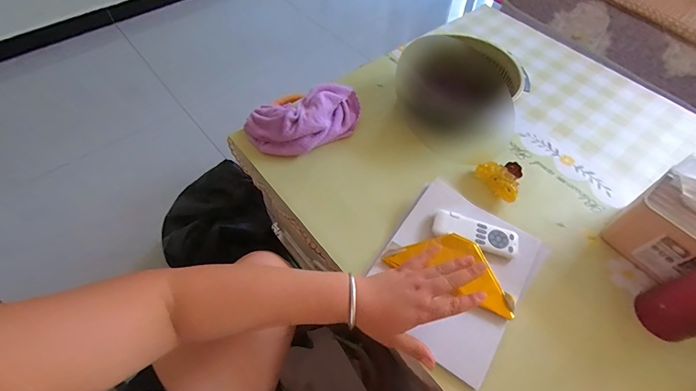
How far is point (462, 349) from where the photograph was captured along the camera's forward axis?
44.3 cm

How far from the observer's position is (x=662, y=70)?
103.4 cm

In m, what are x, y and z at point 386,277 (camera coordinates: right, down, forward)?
(0.048, 0.103, 0.435)

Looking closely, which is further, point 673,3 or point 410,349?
point 673,3

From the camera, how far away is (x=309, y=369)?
740 mm

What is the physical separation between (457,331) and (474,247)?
122 millimetres

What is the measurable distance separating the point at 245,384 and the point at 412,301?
0.847 feet

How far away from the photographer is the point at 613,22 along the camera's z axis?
1.078 metres

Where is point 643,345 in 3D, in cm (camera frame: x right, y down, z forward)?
(38.5, 19.5, 45.3)

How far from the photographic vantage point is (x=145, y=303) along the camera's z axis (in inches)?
12.62

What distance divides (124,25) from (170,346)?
1825 mm

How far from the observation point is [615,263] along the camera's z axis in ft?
1.687

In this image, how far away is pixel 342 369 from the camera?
75.8 centimetres

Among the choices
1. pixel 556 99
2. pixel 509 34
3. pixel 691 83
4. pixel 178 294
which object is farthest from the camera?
pixel 691 83

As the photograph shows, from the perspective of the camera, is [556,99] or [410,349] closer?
[410,349]

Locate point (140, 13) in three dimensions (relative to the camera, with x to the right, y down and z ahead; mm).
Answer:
(-954, -839, 1605)

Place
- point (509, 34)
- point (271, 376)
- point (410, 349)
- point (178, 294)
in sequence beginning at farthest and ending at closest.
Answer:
1. point (509, 34)
2. point (271, 376)
3. point (410, 349)
4. point (178, 294)

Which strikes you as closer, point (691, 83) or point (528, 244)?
point (528, 244)

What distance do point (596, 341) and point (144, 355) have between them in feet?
1.765

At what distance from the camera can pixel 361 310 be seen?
1.324ft

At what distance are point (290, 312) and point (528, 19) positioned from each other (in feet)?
4.487

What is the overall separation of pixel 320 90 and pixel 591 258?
1.714ft

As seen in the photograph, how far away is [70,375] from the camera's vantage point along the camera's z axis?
0.274 meters
